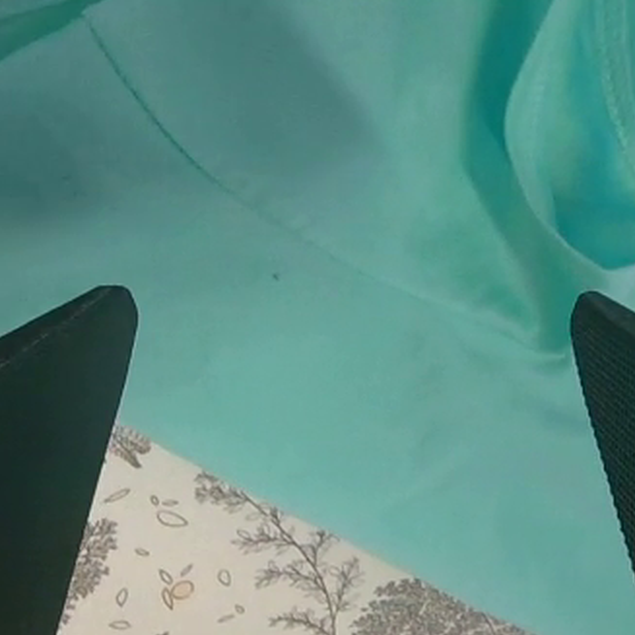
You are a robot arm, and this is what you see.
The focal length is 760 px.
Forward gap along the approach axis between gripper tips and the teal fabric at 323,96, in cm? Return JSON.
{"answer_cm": 6.3}
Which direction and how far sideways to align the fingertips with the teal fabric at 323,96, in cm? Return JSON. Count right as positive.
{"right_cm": -0.7}
